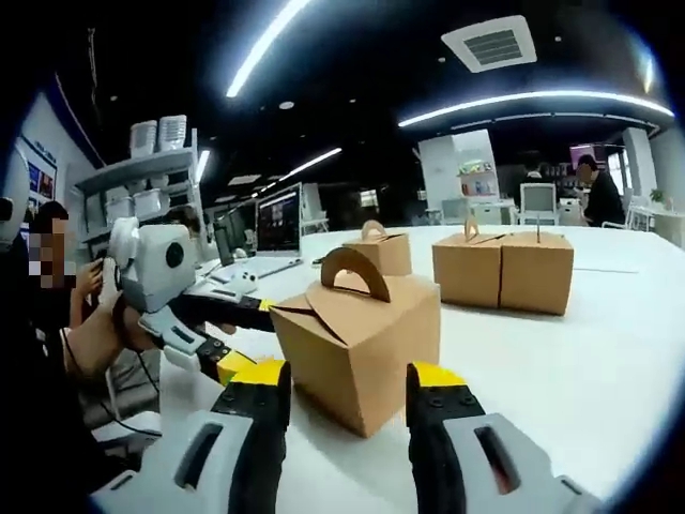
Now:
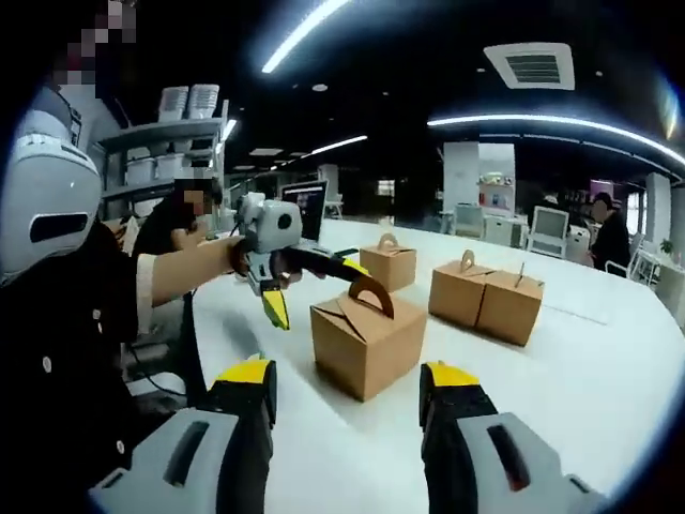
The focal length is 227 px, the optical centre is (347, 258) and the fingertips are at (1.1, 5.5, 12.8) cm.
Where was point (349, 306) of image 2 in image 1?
[322, 297]
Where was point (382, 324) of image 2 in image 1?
[373, 313]
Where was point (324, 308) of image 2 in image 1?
[286, 306]
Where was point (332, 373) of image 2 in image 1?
[319, 401]
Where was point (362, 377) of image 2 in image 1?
[354, 399]
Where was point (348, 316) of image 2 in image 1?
[318, 311]
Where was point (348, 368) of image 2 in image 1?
[334, 390]
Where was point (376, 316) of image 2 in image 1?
[362, 303]
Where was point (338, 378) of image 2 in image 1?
[328, 407]
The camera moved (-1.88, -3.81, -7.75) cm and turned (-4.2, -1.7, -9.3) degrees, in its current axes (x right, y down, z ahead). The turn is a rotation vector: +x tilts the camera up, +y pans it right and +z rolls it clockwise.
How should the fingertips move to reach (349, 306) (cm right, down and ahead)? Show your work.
Match in image 1: (322, 297)
Lens distortion: small
Corrected for the turn = (322, 297) rotated by (4.2, 1.7, 9.3) degrees = (324, 276)
Disparity in y = 276 − 306 = -30 px
Pixels from centre = 276 − 258 = 18 px
Depth = (focal length × move down − pixels from centre × move ahead) / disparity = (227 × (-3.81) − 18 × (-7.75)) / (-30) = (-864.87 − (-139.5)) / (-30) = -725.37 / (-30) = 24.2 cm
Right of the camera = (x − centre x) × depth / focal length = (349 − 347) × 24.2 / 227 = 0.2 cm
Down from the camera = (y − centre y) × depth / focal length = (306 − 258) × 24.2 / 227 = 5.1 cm
From the fingertips = (right, down, depth) − fingertips = (0.2, 5.1, 24.2) − (1.1, 5.5, 12.8) = (-0.9, -0.4, 11.4) cm
Between the fingers? no
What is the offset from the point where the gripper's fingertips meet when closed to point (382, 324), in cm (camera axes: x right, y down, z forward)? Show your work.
Match in image 1: (373, 313)
Lens distortion: too large to triangulate
Depth by eye ≈ 20.9 cm
Right of the camera ≈ 3.3 cm
Down from the camera ≈ 6.4 cm
From the fingertips = (right, down, depth) − fingertips = (3.3, 6.4, 20.9) − (1.1, 5.5, 12.8) = (2.2, 0.9, 8.1) cm
Between the fingers? no
